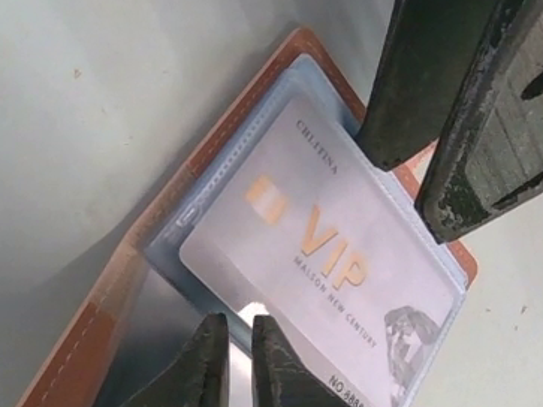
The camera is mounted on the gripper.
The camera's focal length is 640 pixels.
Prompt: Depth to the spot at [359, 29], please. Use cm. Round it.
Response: About 20 cm.

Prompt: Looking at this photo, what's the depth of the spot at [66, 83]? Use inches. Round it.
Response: That's 6 in.

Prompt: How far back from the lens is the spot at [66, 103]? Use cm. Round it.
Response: Around 14 cm.

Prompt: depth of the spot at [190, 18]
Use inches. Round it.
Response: Maybe 6 in.

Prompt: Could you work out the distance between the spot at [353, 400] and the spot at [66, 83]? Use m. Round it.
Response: Roughly 0.11 m.

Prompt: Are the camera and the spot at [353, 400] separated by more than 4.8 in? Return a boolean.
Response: True

